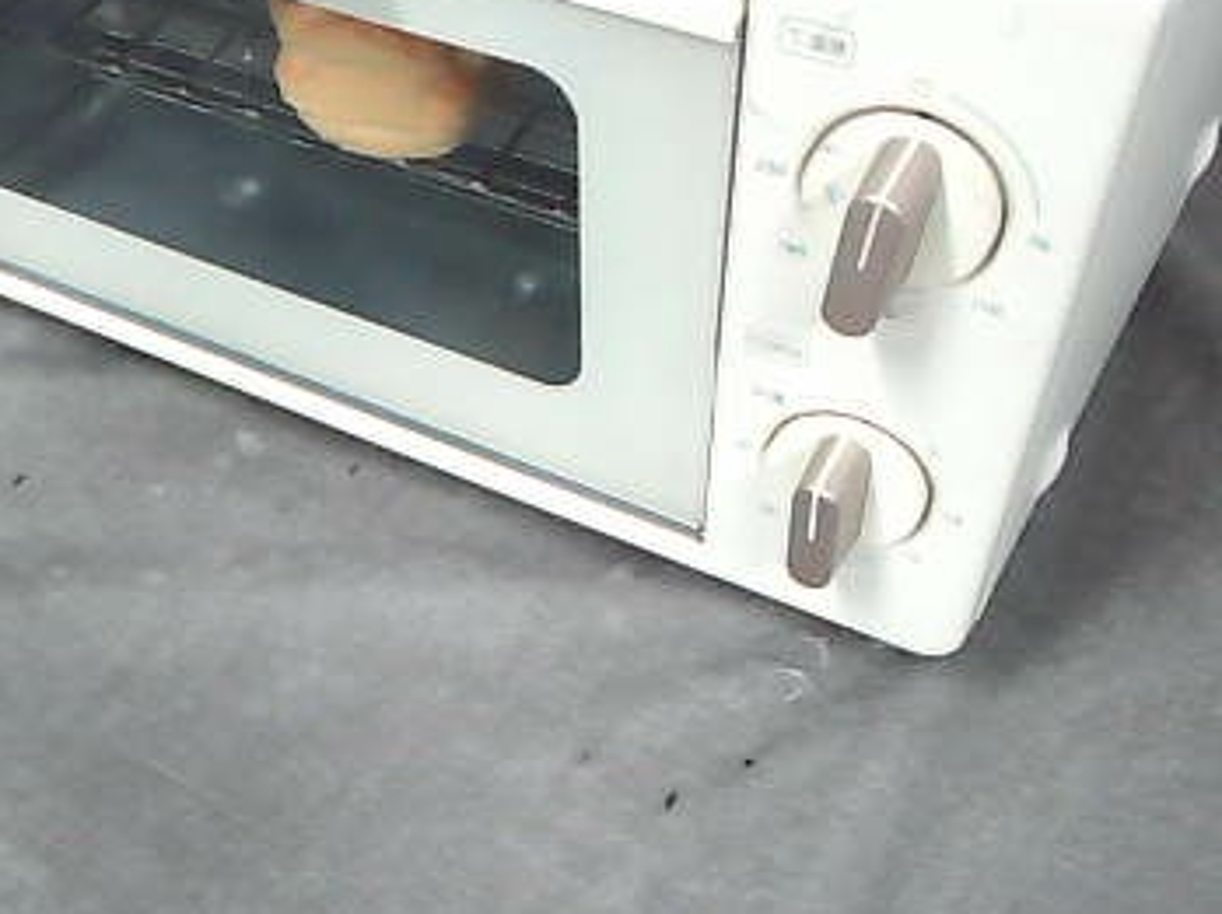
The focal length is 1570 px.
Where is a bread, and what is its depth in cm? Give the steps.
Pixel: (376, 92)
Edge pixels: (279, 62), (470, 118)
Size in the image = sqrt((470 - 279)**2 + (118 - 62)**2) = 199 px
Actual size ~ 4.8 cm
Depth = focal length * actual size / size in the image = 1570 * 4.8 / 199 = 37.9 cm
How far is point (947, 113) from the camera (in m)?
0.261
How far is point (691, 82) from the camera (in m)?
0.287
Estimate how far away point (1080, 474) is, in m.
0.432
